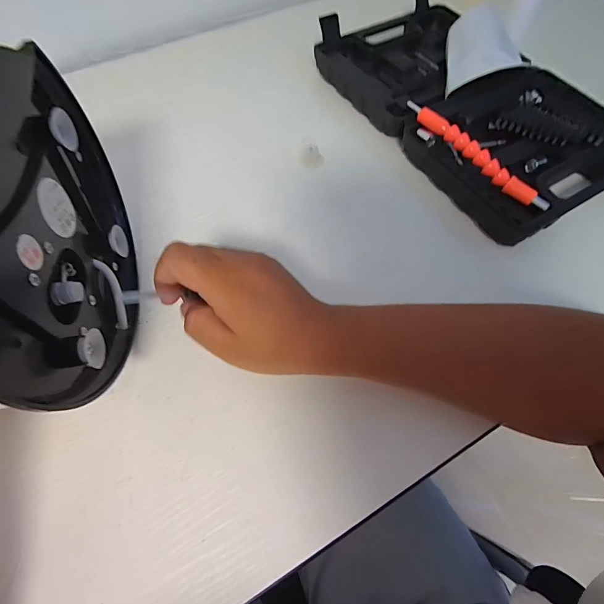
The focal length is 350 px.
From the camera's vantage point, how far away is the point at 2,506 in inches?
9.36

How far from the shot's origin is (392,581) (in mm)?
359

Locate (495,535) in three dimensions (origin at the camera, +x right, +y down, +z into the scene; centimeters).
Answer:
(36.3, 43.8, 66.3)

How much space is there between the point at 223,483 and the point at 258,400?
0.059 metres

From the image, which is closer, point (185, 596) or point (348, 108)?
point (185, 596)

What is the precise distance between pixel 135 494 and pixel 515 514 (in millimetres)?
693

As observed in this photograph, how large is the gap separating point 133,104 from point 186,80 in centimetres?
8.0

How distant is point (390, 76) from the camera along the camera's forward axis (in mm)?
427

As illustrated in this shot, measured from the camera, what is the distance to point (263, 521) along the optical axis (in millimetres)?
235

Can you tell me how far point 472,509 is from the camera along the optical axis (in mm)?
692

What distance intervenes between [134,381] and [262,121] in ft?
1.049

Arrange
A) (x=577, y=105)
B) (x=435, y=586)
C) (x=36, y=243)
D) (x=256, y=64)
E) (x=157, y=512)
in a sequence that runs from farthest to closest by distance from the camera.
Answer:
(x=256, y=64)
(x=577, y=105)
(x=435, y=586)
(x=157, y=512)
(x=36, y=243)

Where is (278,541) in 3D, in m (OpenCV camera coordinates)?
(-0.016, 0.157, 0.232)

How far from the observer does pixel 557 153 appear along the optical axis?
36.5cm

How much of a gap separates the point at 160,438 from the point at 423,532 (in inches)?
12.24

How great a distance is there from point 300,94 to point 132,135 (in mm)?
202

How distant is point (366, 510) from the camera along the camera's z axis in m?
0.245

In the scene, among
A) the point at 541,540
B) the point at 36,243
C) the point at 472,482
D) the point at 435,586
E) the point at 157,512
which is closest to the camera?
the point at 36,243

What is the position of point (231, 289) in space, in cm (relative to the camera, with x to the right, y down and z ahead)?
(-3.9, -0.7, 19.4)

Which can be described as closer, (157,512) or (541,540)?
(157,512)

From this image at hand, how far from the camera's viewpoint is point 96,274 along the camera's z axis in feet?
0.907

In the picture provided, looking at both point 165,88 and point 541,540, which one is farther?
point 541,540

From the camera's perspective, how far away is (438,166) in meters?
0.347
